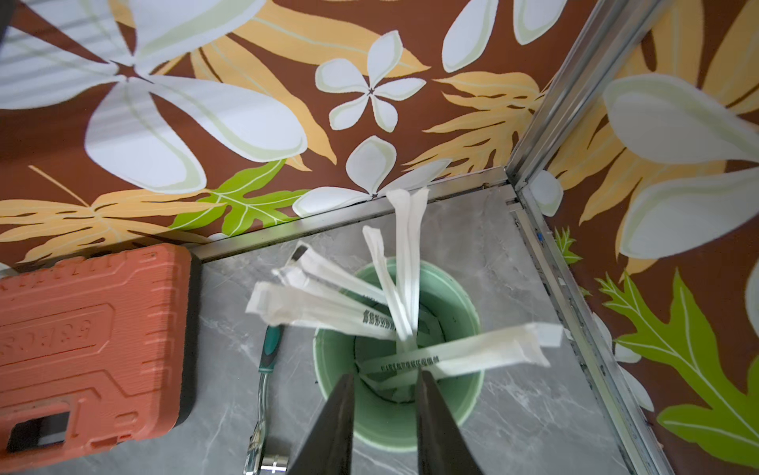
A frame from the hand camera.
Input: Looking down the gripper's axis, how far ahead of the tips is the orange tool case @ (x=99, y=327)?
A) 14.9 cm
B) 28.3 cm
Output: A)
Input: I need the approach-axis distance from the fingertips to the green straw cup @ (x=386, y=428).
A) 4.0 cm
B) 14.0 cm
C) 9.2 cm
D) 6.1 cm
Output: A)
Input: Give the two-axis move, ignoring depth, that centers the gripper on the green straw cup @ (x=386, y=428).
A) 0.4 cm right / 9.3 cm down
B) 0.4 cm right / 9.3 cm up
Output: A)
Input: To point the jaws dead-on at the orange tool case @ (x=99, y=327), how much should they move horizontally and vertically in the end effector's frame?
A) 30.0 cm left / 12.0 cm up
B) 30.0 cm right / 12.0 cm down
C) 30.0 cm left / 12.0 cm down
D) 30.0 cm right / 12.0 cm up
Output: C)
